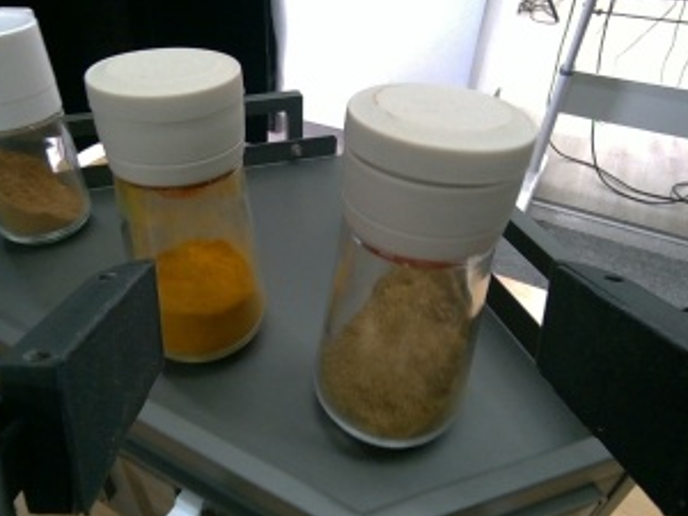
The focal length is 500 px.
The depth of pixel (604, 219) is 165.6 cm.
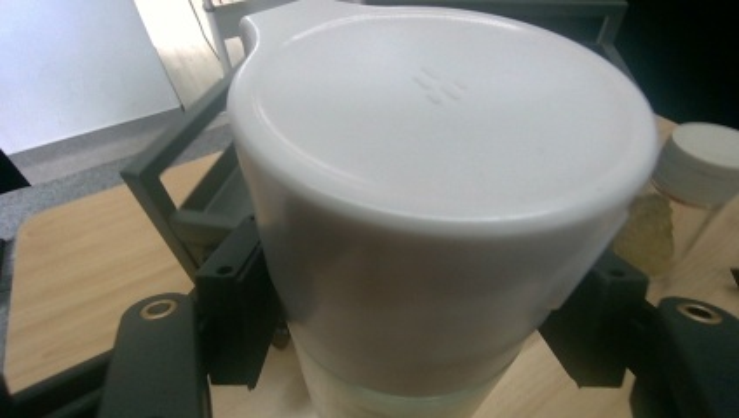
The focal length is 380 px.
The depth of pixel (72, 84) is 165.4 cm.
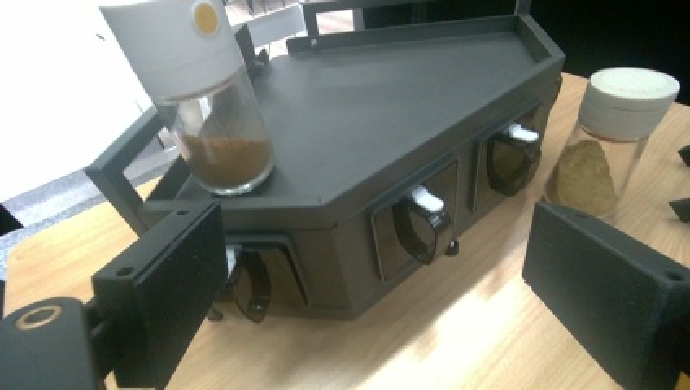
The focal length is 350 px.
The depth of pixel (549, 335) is 25.1 cm.
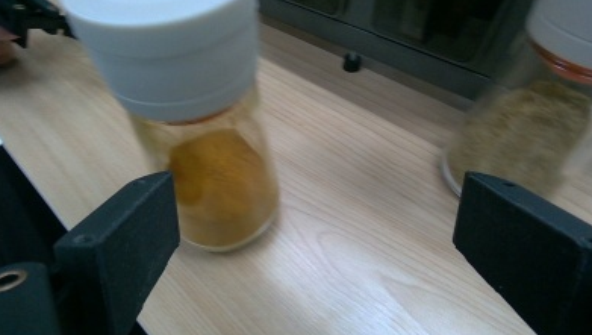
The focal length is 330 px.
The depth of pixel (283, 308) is 15.2 cm.
